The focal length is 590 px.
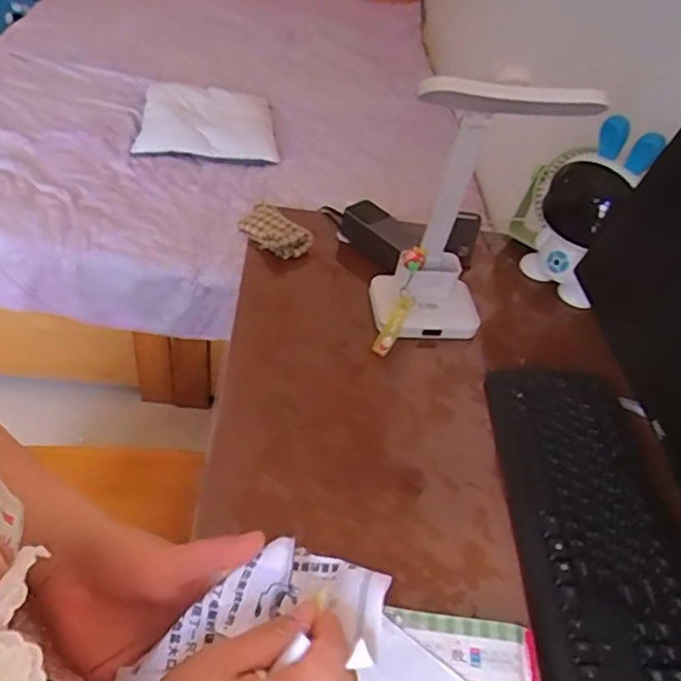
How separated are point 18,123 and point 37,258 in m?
0.622

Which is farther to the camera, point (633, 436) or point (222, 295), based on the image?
point (222, 295)

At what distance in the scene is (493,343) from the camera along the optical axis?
959mm

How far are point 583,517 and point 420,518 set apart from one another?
165 millimetres

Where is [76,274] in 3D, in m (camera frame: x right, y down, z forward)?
(-0.575, -0.143, 1.288)

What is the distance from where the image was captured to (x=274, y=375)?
713 mm

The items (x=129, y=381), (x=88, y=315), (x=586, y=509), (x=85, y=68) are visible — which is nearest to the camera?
(x=586, y=509)

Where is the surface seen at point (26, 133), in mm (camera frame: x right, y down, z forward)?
(-842, -554, 1585)

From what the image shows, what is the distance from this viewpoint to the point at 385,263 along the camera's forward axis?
2.978 feet

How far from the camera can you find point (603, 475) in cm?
62.9

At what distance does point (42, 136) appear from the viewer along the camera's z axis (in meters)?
1.571

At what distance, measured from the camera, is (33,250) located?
4.250 ft

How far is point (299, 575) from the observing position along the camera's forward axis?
36.4 centimetres

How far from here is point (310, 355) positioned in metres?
0.737

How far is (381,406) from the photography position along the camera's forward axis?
2.309 feet

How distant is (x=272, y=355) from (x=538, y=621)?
0.406 m

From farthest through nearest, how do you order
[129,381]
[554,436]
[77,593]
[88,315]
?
1. [129,381]
2. [88,315]
3. [554,436]
4. [77,593]

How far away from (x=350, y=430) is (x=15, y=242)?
1001 millimetres

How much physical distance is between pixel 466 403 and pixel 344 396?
15.3 centimetres

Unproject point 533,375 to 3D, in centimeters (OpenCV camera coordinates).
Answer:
(24.3, 4.4, 74.4)

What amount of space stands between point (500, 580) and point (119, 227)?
1144mm

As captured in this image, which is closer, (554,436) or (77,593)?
(77,593)

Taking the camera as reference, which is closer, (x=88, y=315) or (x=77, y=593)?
(x=77, y=593)
